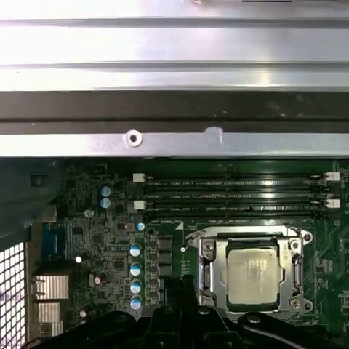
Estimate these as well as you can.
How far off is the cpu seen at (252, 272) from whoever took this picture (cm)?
approx. 22.5 centimetres
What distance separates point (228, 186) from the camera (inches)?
approx. 9.1 inches
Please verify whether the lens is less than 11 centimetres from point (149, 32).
nope
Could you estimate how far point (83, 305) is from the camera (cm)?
approx. 22.4 centimetres
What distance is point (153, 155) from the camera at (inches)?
approx. 3.2 inches
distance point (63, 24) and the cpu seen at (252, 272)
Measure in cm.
approx. 26.3 centimetres
